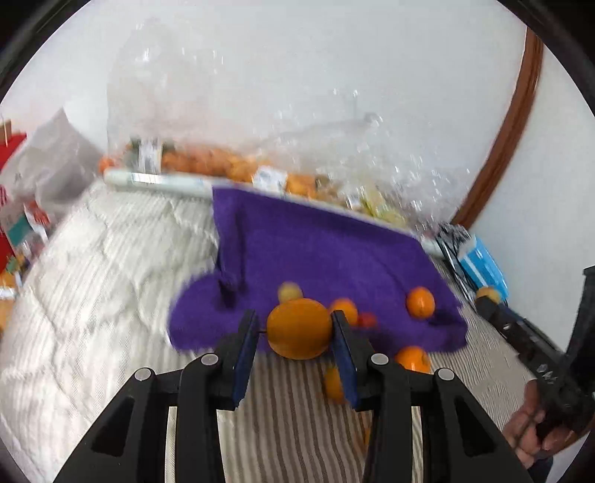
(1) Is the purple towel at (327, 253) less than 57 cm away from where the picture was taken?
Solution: yes
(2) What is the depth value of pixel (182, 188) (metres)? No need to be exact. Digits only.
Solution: 0.30
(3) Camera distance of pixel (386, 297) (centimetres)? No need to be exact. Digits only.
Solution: 29
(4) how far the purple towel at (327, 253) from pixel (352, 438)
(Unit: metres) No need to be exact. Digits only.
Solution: 0.23
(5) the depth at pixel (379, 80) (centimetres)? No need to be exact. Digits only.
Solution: 34
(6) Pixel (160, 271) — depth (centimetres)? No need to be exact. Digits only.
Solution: 21
